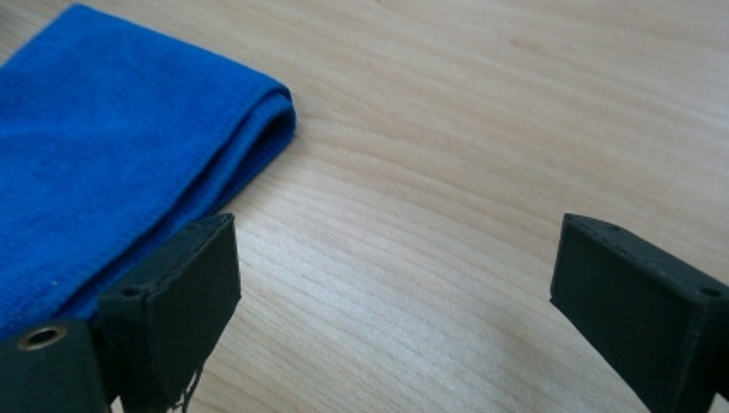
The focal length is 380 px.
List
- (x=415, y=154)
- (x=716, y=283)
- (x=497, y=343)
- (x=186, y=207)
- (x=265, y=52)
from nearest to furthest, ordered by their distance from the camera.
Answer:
(x=716, y=283) < (x=497, y=343) < (x=186, y=207) < (x=415, y=154) < (x=265, y=52)

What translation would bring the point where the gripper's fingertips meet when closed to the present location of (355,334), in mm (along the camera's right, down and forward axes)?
(-12, 36, 12)

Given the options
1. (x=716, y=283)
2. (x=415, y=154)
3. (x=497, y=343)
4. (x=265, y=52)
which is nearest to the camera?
(x=716, y=283)

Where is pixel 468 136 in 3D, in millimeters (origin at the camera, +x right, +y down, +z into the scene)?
(47, -31, 167)

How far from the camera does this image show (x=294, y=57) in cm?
21.0

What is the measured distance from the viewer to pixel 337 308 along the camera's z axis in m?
0.13

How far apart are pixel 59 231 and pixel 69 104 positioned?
71 millimetres

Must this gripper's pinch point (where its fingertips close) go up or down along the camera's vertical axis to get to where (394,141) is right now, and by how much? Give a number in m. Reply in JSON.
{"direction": "up", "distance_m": 0.035}

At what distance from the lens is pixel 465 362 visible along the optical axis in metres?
0.12

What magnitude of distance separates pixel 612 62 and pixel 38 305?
10.20 inches

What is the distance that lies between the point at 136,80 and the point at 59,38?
0.06 m

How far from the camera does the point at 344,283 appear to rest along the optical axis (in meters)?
0.13

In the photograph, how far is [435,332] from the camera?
12.2 cm

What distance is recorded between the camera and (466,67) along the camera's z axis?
0.632 feet

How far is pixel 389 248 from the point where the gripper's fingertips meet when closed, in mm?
29

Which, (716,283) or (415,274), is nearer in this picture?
(716,283)

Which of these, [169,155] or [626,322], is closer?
[626,322]

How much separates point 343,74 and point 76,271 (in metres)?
0.14

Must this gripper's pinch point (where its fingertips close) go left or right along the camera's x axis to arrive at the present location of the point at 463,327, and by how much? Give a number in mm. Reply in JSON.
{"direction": "right", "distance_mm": 24}

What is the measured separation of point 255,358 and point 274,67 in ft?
0.50

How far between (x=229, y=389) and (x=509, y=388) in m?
0.09

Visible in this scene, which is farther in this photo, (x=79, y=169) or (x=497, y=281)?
(x=79, y=169)

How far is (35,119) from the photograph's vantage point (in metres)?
0.17

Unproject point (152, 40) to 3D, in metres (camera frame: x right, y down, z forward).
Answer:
(-0.103, -0.081, 0.181)

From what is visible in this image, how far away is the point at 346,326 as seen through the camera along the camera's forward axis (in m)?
0.13

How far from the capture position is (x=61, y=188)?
153 mm

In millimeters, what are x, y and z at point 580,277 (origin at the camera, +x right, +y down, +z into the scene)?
(49, 16, 85)
